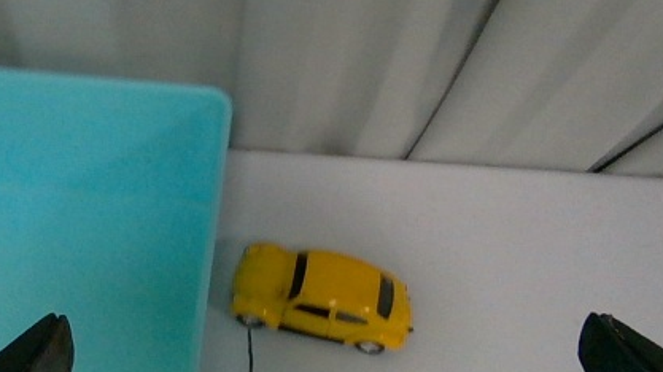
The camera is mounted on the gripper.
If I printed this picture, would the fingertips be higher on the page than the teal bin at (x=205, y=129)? No.
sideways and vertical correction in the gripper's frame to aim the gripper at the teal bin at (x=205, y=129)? You'd move 3.9cm to the left and 8.1cm down.
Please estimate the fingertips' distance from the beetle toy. Something like 24.7cm.
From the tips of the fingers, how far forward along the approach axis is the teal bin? About 24.5cm, forward only.
